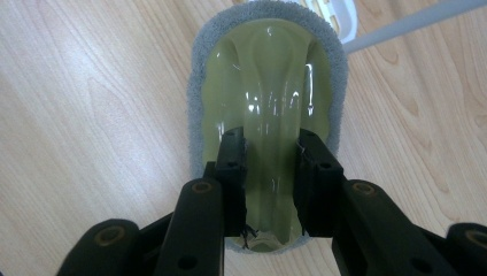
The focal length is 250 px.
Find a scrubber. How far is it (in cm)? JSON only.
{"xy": [268, 84], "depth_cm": 9.2}
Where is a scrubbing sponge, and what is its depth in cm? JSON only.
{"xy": [242, 14], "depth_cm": 10.3}
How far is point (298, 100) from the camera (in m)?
0.093
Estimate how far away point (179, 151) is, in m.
0.191
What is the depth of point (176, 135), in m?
0.189
